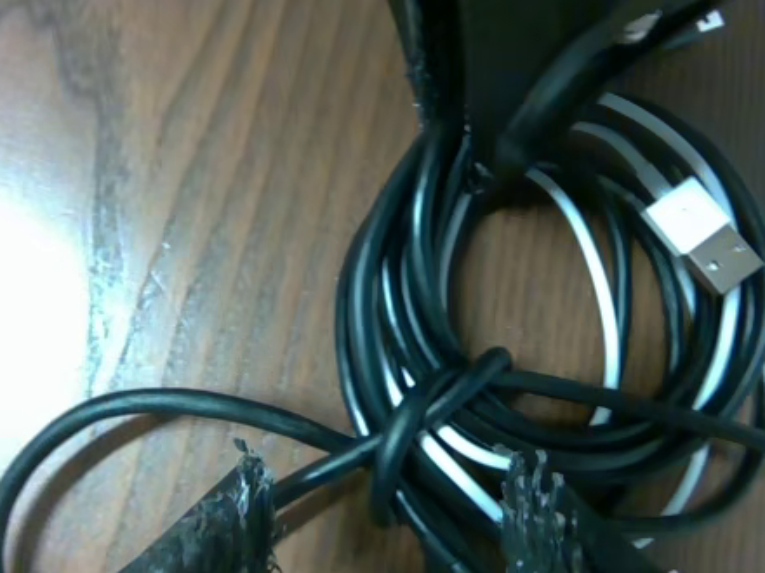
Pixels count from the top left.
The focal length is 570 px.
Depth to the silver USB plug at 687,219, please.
Depth: 0.127 metres.
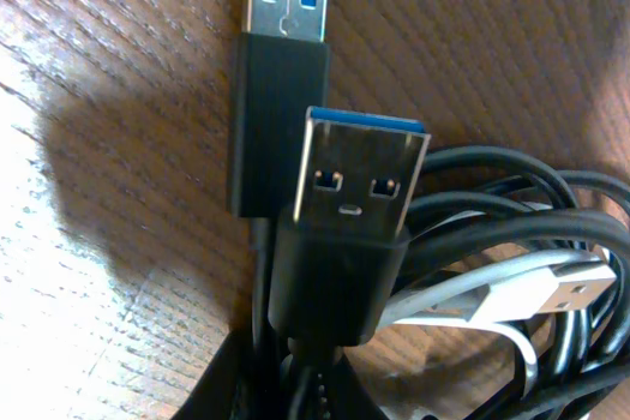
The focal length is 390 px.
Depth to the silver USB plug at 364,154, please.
Depth: 0.052 metres.
